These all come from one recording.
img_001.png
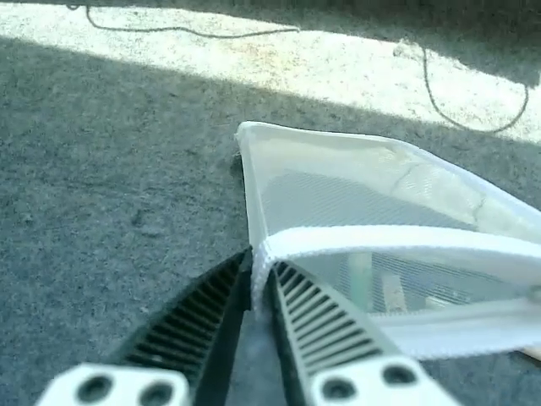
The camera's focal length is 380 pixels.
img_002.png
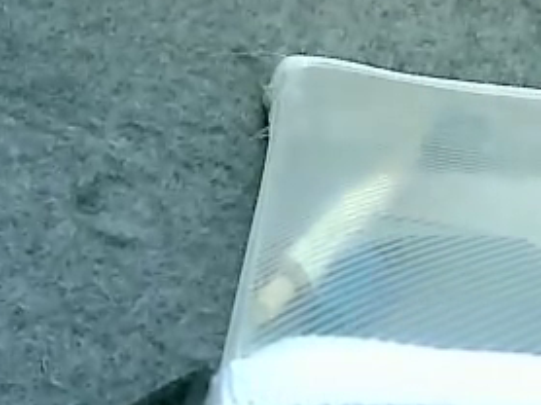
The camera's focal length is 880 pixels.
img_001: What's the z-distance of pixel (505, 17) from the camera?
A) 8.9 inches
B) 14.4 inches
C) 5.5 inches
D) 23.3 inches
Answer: B) 14.4 inches
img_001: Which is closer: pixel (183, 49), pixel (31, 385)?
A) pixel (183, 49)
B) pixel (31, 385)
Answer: B) pixel (31, 385)
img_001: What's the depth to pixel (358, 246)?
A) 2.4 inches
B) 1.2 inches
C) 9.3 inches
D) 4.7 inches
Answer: D) 4.7 inches
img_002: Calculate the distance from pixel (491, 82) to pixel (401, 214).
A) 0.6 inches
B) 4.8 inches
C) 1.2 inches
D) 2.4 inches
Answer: D) 2.4 inches
